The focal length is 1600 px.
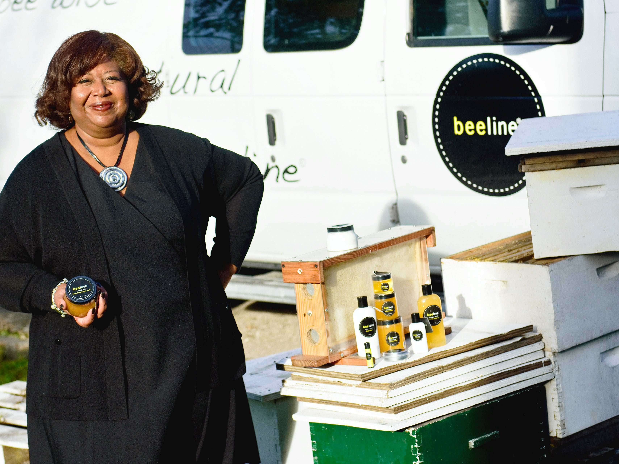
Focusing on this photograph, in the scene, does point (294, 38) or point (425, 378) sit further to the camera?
point (294, 38)

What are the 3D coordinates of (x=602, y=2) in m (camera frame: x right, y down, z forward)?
(1.35, -1.06, 7.39)

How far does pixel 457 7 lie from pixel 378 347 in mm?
3349

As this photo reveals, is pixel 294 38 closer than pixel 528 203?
No

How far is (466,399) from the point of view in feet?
17.3

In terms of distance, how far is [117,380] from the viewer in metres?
4.45

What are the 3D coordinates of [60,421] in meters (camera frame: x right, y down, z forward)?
(-0.70, 0.54, 4.50)

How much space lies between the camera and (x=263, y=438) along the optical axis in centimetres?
603

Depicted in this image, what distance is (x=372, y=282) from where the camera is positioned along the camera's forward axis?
5587 millimetres

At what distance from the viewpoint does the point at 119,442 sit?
4.49 meters

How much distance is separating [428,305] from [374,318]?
0.35 metres

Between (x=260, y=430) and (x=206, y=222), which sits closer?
(x=206, y=222)

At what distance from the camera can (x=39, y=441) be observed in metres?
4.57

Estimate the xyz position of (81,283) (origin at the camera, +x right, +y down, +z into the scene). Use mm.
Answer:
(-607, 138, 4257)

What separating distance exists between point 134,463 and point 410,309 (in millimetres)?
1881

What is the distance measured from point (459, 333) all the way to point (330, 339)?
25.1 inches

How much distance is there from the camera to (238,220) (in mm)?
5298

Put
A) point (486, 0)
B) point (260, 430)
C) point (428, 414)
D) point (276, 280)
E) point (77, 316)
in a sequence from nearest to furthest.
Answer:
point (77, 316)
point (428, 414)
point (260, 430)
point (486, 0)
point (276, 280)

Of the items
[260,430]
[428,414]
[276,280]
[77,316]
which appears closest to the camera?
[77,316]

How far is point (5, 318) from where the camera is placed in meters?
12.0

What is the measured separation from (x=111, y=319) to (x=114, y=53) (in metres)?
0.88

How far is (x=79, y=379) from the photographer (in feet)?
14.5

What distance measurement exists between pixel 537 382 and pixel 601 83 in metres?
2.27
